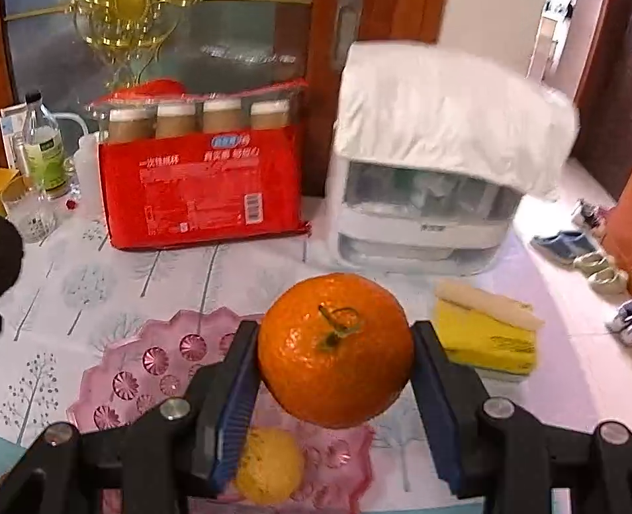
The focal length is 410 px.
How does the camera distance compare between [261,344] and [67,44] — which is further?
[67,44]

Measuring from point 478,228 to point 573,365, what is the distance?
0.24 meters

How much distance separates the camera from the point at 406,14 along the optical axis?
0.49 m

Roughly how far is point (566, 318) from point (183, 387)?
1.63 meters

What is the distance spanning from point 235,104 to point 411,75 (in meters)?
0.25

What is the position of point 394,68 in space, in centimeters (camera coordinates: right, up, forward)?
(8.4, 20.5, 40.1)

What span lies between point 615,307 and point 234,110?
1914mm

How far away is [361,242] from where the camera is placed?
0.55 metres

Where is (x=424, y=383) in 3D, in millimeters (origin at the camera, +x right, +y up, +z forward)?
(27, -33, 98)

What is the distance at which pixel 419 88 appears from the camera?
0.40 meters

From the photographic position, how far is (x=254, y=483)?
295 millimetres

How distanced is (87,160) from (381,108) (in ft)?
1.52

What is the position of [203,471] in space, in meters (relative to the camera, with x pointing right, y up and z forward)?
(-0.022, -0.042, 0.068)

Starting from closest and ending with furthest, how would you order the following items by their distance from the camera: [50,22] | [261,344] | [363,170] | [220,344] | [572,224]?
[261,344], [220,344], [363,170], [50,22], [572,224]

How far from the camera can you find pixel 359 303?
0.10 metres

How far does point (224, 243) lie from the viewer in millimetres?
596

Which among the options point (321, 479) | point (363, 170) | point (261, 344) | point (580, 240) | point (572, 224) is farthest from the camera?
point (572, 224)

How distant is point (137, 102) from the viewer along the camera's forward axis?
0.49 m

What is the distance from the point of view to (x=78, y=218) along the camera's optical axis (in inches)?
23.70

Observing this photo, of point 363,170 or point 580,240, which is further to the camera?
point 580,240

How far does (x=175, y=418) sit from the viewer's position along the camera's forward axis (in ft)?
0.25

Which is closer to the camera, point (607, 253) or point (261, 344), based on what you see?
point (261, 344)

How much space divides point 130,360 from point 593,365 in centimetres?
164.2
